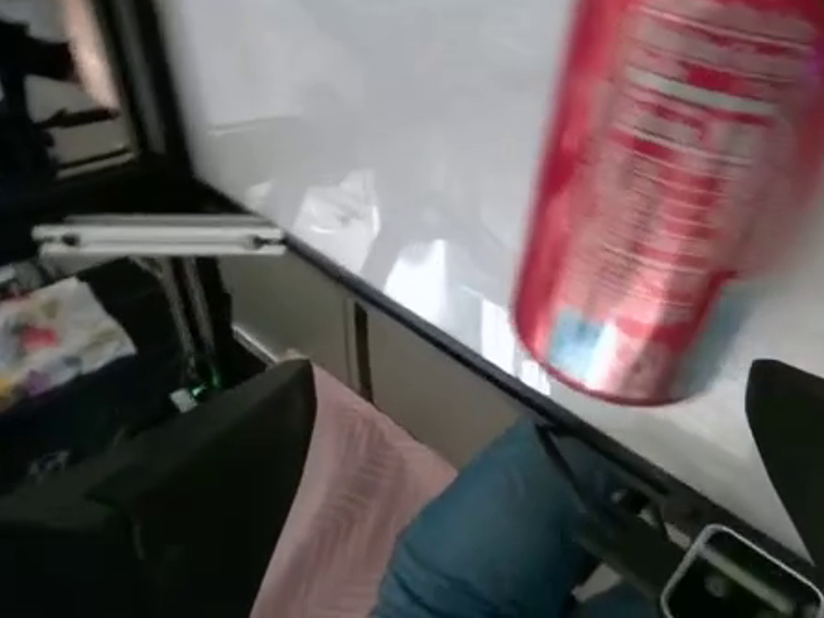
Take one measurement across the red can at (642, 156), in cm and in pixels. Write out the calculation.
Actual size ~ 5.4 cm
Edges: (550, 136), (810, 192)
Size in pixels = sqrt((810 - 550)**2 + (192 - 136)**2) = 266 px
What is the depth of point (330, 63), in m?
0.284
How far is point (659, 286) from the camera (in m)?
0.130
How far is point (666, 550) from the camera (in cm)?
21.7
